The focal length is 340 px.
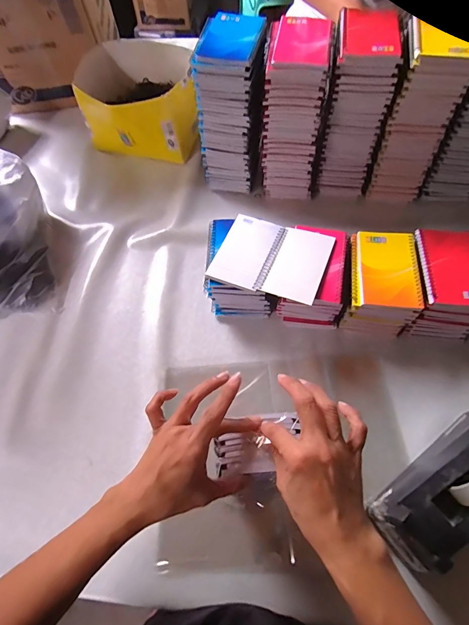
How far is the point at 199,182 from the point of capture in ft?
2.29

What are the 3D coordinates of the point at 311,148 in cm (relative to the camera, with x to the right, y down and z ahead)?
(13.0, -27.8, 57.0)

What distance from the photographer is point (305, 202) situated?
0.69 meters

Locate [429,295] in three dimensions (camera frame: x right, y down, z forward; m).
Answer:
(0.268, -0.023, 0.463)

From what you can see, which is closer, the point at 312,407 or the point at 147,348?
the point at 312,407

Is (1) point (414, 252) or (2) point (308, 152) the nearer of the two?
(1) point (414, 252)

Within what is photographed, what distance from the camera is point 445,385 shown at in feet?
1.64

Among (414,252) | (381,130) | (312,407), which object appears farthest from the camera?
(381,130)

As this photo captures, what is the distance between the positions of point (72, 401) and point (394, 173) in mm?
669

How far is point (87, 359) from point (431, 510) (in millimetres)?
502

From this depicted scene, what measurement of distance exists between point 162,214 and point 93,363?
0.31 metres

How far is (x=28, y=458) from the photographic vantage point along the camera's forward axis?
0.47 metres

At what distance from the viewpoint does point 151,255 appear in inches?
24.32

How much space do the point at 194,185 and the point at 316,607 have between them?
27.15 inches

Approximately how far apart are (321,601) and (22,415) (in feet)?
1.50

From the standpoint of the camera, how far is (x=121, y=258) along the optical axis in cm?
61.4

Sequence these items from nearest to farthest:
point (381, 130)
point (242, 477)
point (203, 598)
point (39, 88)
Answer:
1. point (242, 477)
2. point (203, 598)
3. point (381, 130)
4. point (39, 88)

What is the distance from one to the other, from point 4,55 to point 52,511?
876 mm

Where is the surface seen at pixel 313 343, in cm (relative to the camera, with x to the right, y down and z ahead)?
(12.5, 4.9, 53.0)

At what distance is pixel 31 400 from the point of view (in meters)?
0.51

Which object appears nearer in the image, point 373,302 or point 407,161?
point 373,302

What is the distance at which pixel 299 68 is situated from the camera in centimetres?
47.6

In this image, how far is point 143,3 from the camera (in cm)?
158.6
